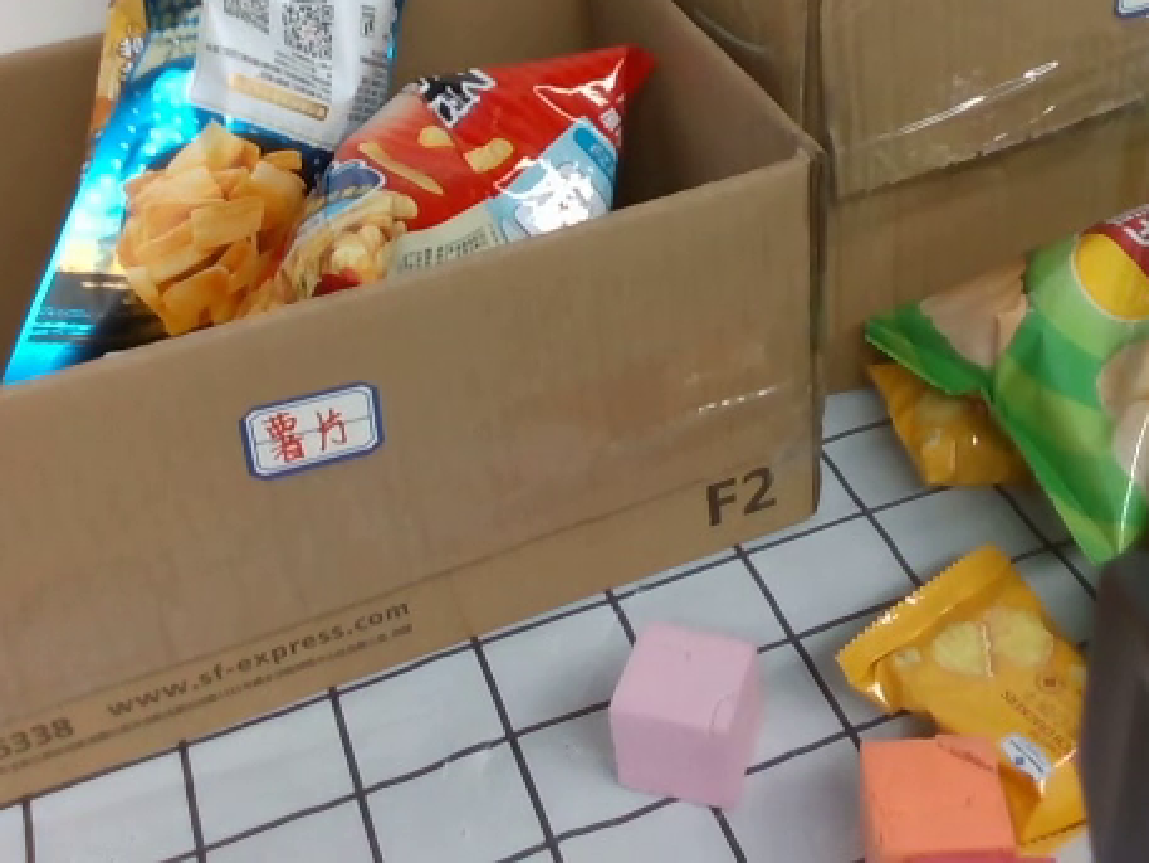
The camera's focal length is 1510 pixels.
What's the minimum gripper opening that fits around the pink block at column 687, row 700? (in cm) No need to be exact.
Approx. 4 cm
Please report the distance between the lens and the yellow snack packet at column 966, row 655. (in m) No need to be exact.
Approx. 0.45 m
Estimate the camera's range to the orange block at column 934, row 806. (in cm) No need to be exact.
Approx. 40 cm
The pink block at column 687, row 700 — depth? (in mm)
Approx. 443 mm
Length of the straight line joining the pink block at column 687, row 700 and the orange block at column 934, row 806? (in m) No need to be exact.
Approx. 0.08 m
